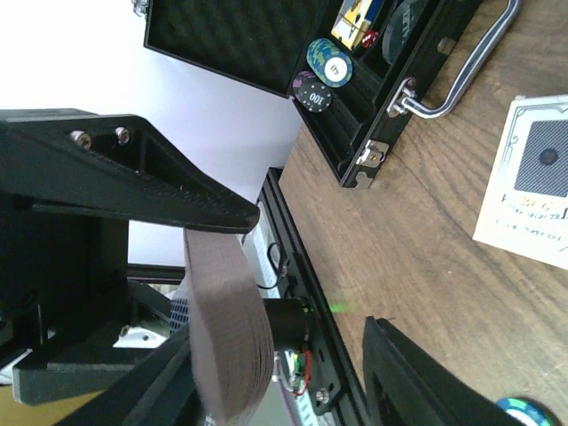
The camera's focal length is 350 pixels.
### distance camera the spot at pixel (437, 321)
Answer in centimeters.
26.2

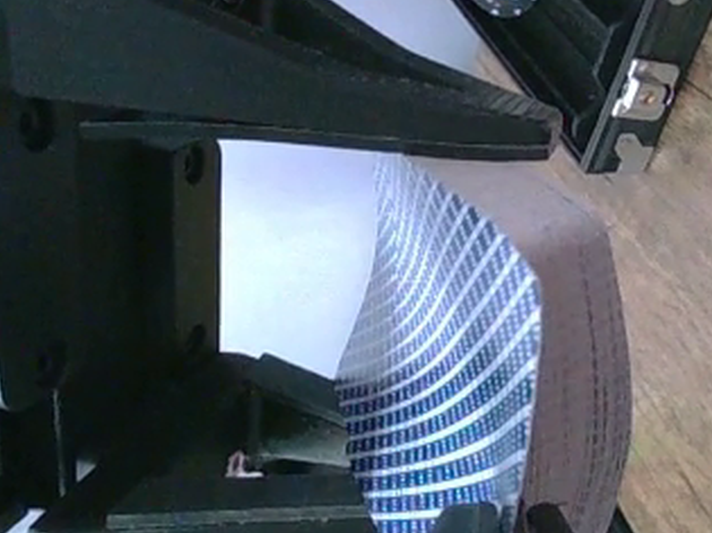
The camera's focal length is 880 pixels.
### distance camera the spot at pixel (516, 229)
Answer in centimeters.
10.2

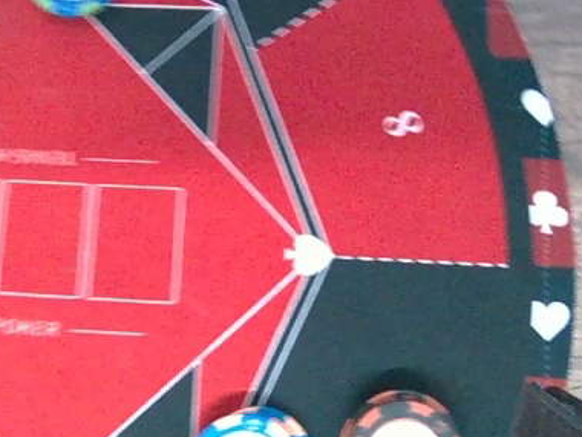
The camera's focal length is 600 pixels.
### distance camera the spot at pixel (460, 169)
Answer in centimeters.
24.4

